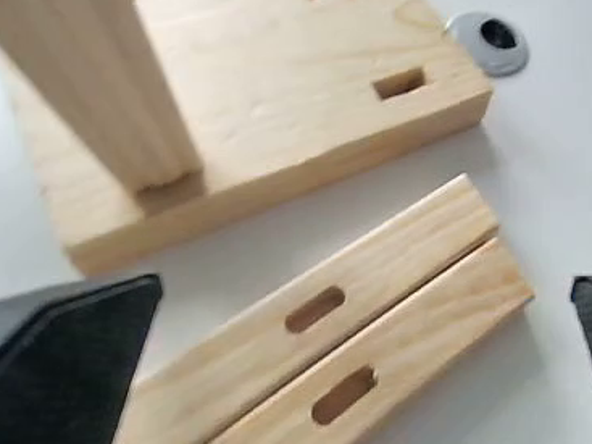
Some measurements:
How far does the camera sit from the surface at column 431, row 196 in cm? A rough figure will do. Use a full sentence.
The range from the camera to the surface at column 431, row 196 is 24 centimetres.

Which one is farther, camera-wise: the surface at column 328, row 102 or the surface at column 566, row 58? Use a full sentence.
Of the surface at column 328, row 102 and the surface at column 566, row 58, the one sitting further away is the surface at column 566, row 58.

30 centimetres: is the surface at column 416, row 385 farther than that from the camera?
no

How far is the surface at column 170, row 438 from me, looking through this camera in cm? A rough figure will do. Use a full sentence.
The surface at column 170, row 438 lies at roughly 18 centimetres from the camera.

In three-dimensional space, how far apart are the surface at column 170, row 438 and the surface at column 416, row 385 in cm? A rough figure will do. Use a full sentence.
Measured in 3D, the distance from the surface at column 170, row 438 to the surface at column 416, row 385 is 10 centimetres.

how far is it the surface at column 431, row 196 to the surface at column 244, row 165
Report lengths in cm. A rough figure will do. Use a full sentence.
In the real scene, the surface at column 431, row 196 and the surface at column 244, row 165 are separated by 9 centimetres, point to point.

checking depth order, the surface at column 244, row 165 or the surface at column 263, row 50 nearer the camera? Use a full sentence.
For the surface at column 244, row 165 versus the surface at column 263, row 50, closer to the camera is the surface at column 244, row 165.

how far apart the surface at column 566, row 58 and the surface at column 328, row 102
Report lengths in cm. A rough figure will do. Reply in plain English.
Straight-line distance, the surface at column 566, row 58 to the surface at column 328, row 102: 19 centimetres.

